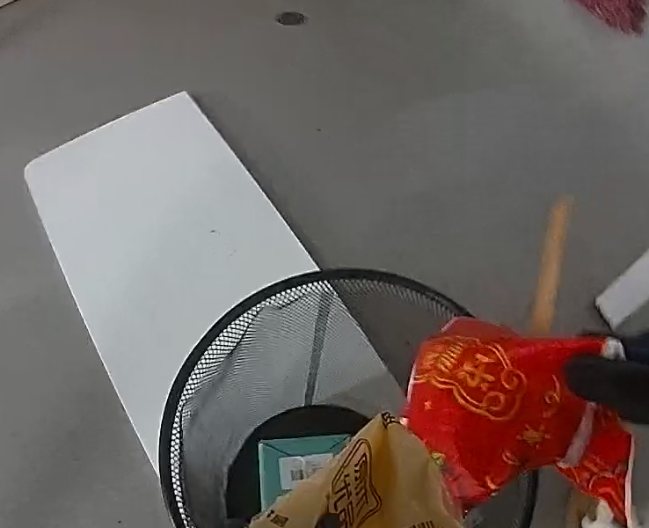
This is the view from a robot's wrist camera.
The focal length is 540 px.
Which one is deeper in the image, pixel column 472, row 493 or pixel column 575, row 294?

pixel column 575, row 294

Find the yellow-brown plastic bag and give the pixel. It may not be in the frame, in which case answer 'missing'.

column 390, row 508

